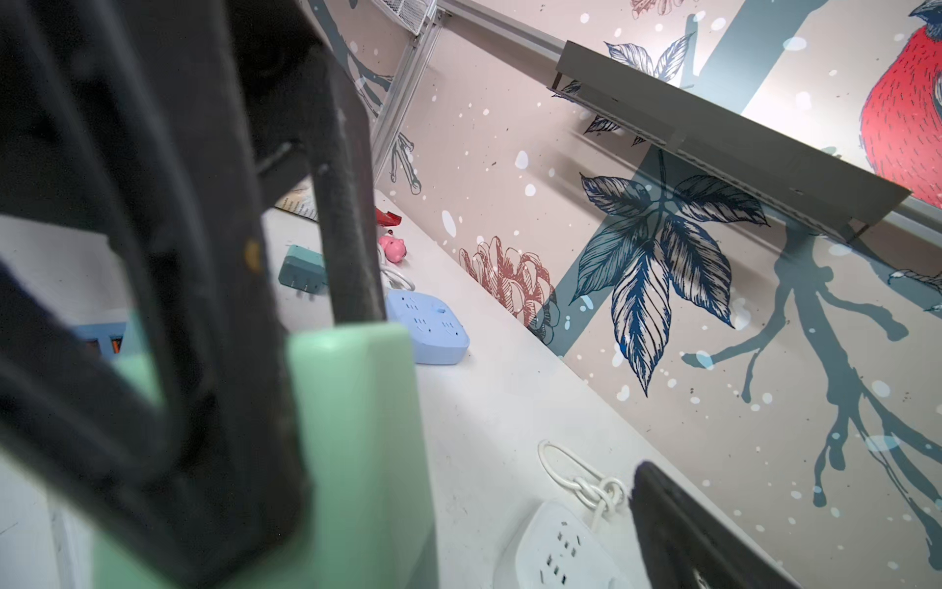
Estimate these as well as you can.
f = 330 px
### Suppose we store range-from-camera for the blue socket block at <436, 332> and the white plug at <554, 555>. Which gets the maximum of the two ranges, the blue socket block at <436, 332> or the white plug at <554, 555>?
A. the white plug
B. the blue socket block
B.

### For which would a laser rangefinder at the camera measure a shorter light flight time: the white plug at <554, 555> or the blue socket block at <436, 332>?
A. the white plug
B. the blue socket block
A.

